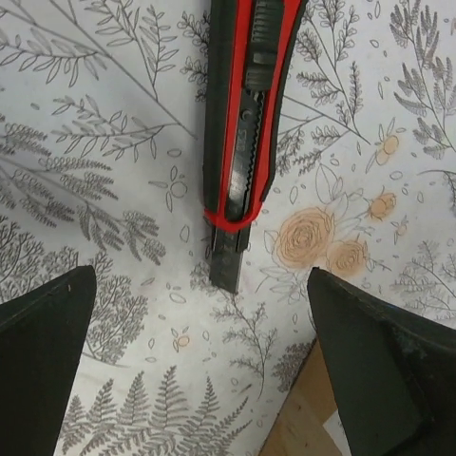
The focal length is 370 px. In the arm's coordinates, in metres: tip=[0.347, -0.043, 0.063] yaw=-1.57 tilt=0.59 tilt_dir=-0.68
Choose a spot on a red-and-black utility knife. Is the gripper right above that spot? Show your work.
Red-and-black utility knife: pixel (252, 33)
Going straight down, the gripper lands at: (169, 234)
Offset right in the image ≈ 0.029 m
Offset up in the image ≈ 0.088 m
Image right, in the arm's axes = (cos(yaw), sin(yaw)) = (cos(-1.57), sin(-1.57)) = (0.001, -1.000)
Image up, in the arm's axes = (-sin(yaw), cos(yaw)) = (1.000, 0.001)
Move = offset right * image right + offset up * image up = 0.029 * (0.001, -1.000) + 0.088 * (1.000, 0.001) = (0.088, -0.029) m
New position = tip + move = (0.347, -0.043) + (0.088, -0.029) = (0.435, -0.072) m
Distance to move = sqrt(0.088^2 + (-0.029)^2) = 0.093 m
Lined up (within 0.02 m)? 0.093 >= 0.02, so no
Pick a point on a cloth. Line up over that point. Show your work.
Cloth: pixel (57, 109)
Going straight down, the gripper lands at: (169, 234)
Offset right in the image ≈ -0.043 m
Offset up in the image ≈ 0.061 m
Image right, in the arm's axes = (cos(yaw), sin(yaw)) = (cos(-1.57), sin(-1.57)) = (0.001, -1.000)
Image up, in the arm's axes = (-sin(yaw), cos(yaw)) = (1.000, 0.001)
Move = offset right * image right + offset up * image up = -0.043 * (0.001, -1.000) + 0.061 * (1.000, 0.001) = (0.061, 0.043) m
New position = tip + move = (0.347, -0.043) + (0.061, 0.043) = (0.408, 0.000) m
Distance to move = sqrt(0.061^2 + 0.043^2) = 0.075 m
Lined up before moving (within 0.02 m)? 0.075 >= 0.02, so no
